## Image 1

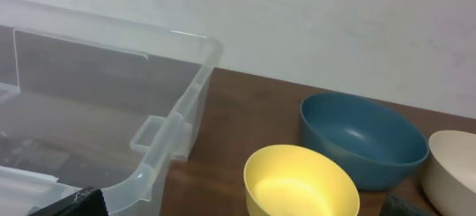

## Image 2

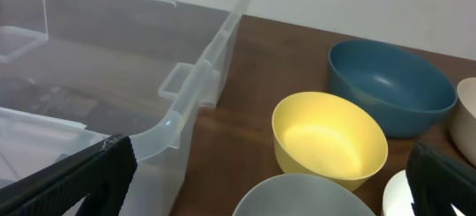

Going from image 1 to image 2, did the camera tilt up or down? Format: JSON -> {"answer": "down"}
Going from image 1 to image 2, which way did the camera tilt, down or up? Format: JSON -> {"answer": "down"}
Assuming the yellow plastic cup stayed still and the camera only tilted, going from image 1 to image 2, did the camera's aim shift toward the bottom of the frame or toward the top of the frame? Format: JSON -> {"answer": "toward the bottom of the frame"}
